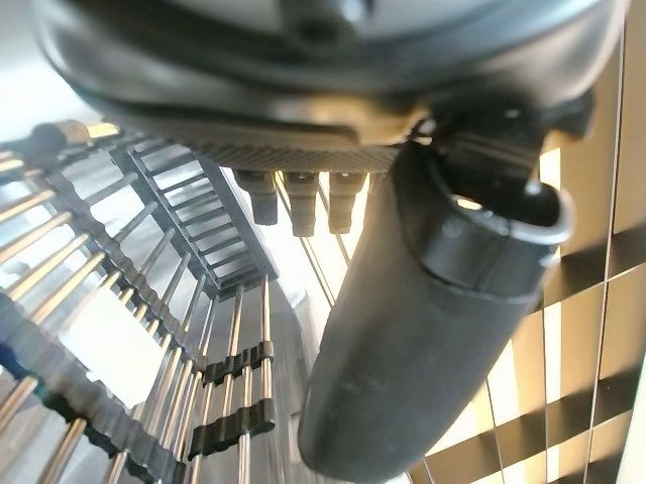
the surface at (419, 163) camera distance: 56 mm
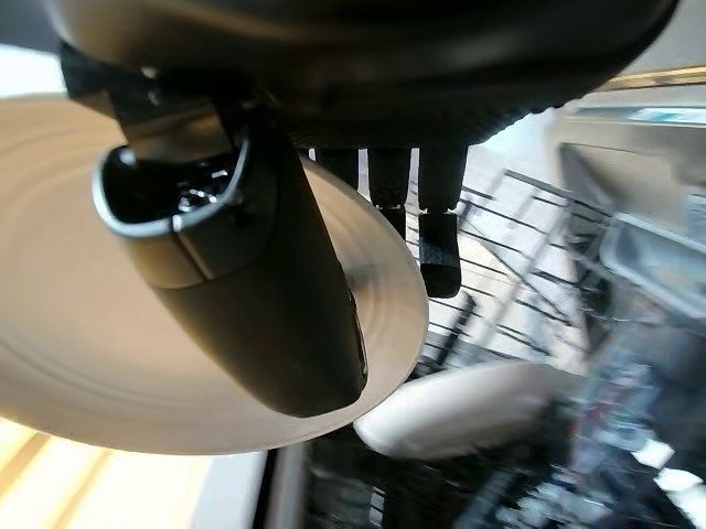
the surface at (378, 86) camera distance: 49 mm
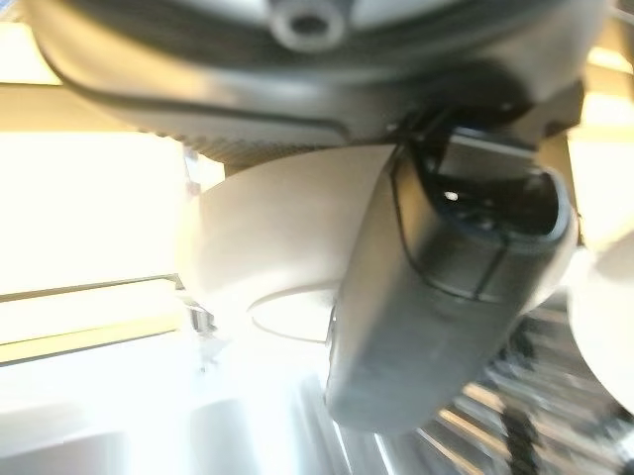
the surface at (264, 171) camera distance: 77 mm
